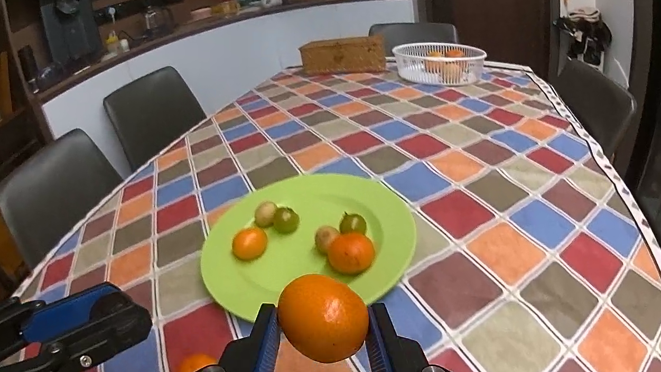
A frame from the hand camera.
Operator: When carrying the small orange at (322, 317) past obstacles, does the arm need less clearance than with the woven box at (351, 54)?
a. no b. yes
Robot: b
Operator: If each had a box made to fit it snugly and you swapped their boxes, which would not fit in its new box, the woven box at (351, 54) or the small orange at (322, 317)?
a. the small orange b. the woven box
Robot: b
